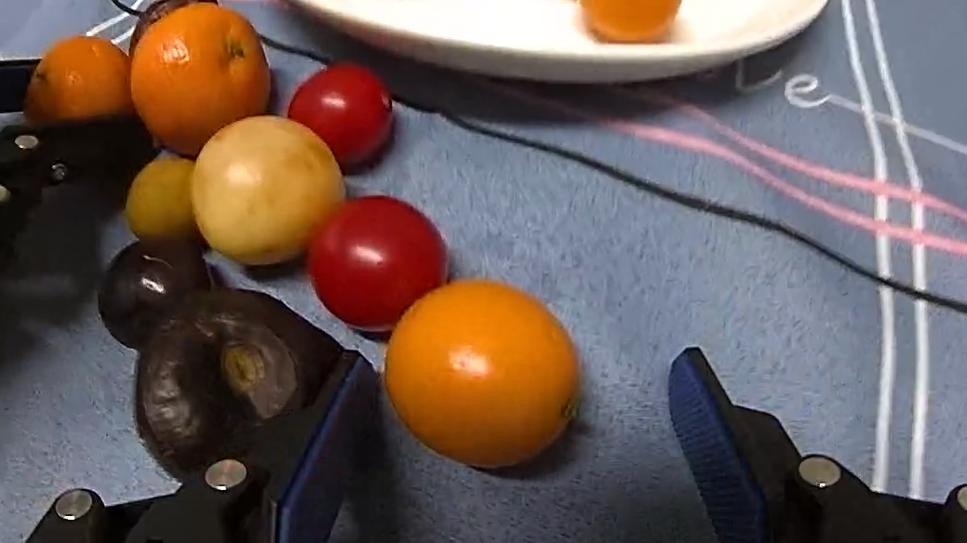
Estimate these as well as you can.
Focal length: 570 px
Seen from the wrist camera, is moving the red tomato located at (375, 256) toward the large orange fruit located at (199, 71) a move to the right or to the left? left
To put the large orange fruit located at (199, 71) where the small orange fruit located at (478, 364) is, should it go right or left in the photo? right
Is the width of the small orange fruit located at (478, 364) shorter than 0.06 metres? yes
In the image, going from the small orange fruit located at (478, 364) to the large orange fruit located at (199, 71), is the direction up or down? up
